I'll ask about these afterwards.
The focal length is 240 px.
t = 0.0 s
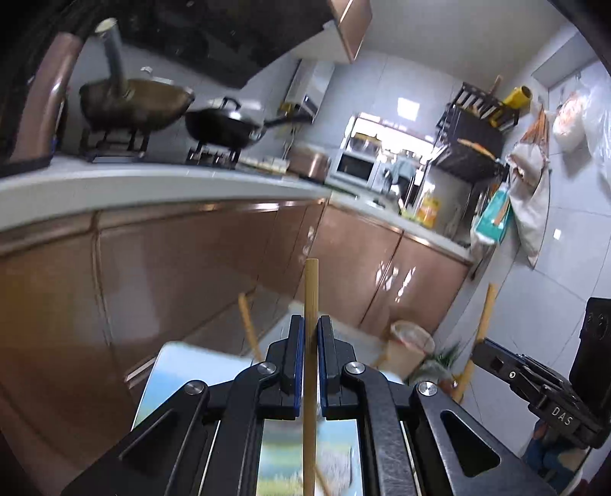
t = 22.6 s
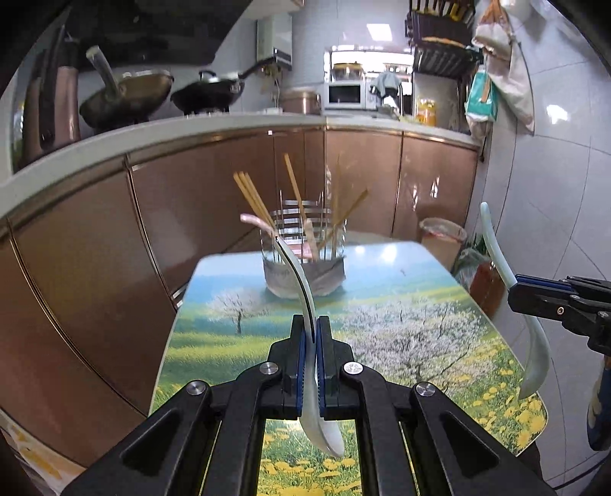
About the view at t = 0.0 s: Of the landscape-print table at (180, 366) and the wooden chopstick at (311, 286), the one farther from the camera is the landscape-print table.
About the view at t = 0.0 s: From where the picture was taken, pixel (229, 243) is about 537 mm away.
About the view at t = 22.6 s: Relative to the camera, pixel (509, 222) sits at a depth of 834 mm.
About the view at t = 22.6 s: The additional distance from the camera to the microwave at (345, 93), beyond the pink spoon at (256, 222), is 1072 mm.
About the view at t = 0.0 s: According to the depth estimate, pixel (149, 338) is 367 mm from the camera.
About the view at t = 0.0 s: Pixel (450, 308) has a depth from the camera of 1137 mm.
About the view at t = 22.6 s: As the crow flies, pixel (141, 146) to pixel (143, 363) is 452 mm.
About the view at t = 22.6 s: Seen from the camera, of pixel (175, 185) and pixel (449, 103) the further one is pixel (449, 103).
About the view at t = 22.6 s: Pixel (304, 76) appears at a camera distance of 1441 mm.
